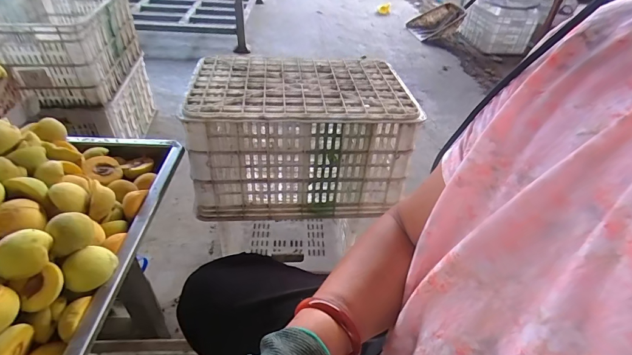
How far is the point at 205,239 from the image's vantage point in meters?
1.097

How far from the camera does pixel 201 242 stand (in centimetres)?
108.9

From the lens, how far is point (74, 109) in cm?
109.8

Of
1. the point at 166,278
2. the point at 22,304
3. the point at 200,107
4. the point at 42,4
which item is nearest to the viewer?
the point at 22,304

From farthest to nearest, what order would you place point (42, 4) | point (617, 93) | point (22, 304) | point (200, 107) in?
point (42, 4), point (200, 107), point (22, 304), point (617, 93)

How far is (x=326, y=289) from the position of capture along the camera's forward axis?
1.071ft

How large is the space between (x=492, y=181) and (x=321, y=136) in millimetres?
495

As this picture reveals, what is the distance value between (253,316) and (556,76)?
46.6cm

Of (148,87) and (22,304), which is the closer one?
(22,304)

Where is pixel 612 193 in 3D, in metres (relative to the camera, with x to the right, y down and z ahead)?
(0.151, 0.008, 0.178)

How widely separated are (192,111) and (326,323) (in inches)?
20.01

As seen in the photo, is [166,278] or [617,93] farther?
[166,278]

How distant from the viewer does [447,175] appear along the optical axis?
0.307 m

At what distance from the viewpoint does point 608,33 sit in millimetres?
210

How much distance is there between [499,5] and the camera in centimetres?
242.5

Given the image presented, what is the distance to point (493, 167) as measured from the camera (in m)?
0.255

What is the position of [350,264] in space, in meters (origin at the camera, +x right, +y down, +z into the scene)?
(0.035, 0.087, 0.349)

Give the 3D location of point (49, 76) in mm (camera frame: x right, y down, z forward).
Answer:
(-768, -290, 1011)

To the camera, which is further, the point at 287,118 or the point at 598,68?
the point at 287,118

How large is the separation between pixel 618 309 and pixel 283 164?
636 millimetres

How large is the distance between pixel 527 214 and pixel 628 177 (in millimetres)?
54

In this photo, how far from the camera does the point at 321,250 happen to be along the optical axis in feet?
3.540

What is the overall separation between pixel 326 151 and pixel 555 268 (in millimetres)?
563
